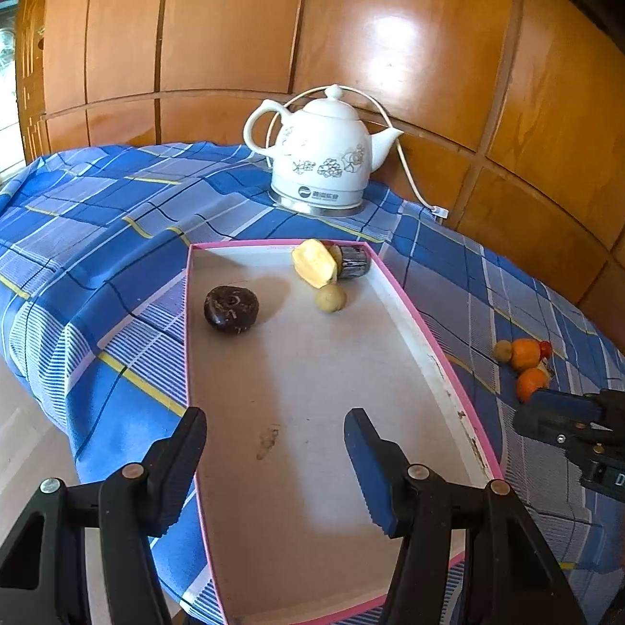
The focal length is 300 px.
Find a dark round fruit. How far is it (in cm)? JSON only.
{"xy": [231, 307], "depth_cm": 22.1}
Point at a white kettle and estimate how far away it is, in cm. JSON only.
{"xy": [324, 154], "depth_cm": 33.6}
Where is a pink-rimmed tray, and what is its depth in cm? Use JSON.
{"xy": [415, 319], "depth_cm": 23.4}
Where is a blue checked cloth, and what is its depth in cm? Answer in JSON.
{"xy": [84, 250], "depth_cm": 27.9}
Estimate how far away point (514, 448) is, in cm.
18.5
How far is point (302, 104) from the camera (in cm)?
45.6
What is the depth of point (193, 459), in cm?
9.3
